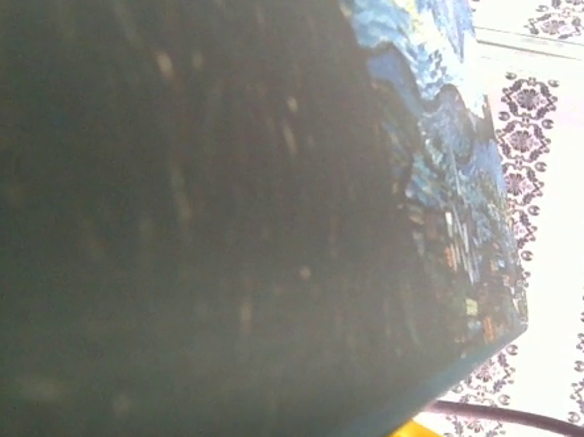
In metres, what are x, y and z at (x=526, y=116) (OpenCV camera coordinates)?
(0.311, -0.136, 0.709)

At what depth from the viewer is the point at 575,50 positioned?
27.55 inches

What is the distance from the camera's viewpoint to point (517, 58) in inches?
28.03

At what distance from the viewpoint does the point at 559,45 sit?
70.0 cm

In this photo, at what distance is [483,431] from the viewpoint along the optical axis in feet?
2.062

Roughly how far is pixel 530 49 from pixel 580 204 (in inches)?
8.44

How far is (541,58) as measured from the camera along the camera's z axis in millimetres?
706

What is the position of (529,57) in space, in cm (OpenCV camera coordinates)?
(31.5, -21.5, 70.8)

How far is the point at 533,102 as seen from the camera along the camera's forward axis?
71.3 centimetres

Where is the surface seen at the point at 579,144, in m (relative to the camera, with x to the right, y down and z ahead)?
(0.374, -0.097, 0.699)

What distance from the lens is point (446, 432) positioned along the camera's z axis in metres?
0.629

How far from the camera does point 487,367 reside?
64.2 cm

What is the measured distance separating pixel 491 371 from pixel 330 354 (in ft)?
2.135

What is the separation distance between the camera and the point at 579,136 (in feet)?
2.300

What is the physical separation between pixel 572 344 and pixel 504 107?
314mm
